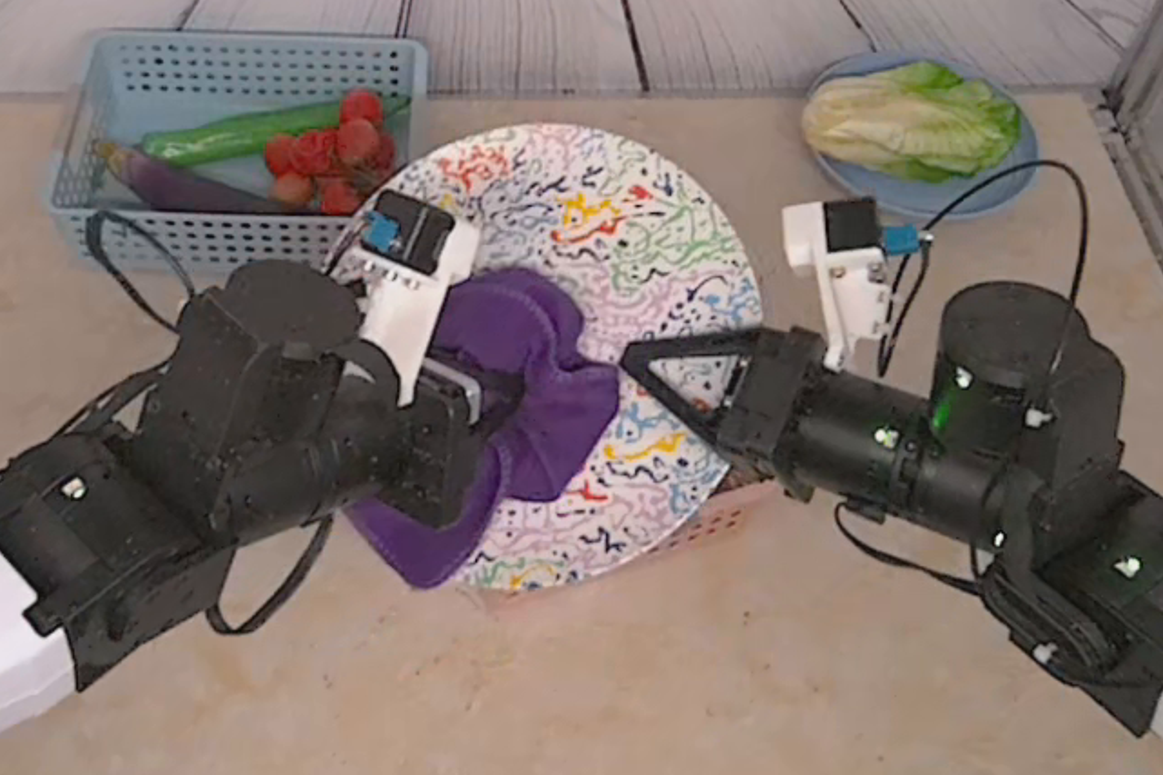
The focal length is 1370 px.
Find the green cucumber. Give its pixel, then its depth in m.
(354, 111), 1.169 m
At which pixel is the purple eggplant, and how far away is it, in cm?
(162, 178), 116.1 cm
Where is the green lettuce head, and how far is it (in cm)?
(933, 122), 113.1 cm
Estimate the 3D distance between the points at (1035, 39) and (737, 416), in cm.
78.0
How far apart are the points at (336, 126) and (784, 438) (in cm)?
59.2
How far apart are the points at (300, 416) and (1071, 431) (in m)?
0.300
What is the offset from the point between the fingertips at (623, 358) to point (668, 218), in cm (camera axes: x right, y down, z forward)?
2.8, -7.2, 2.4
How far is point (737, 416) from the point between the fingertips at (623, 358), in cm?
9.3
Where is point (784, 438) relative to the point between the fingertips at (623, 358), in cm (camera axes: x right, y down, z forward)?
6.1, 2.7, -8.2
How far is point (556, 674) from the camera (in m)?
0.901
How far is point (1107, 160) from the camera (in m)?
1.209
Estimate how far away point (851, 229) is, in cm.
67.6
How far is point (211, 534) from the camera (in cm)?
53.7
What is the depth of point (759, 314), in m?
0.691
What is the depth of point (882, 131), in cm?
113.2
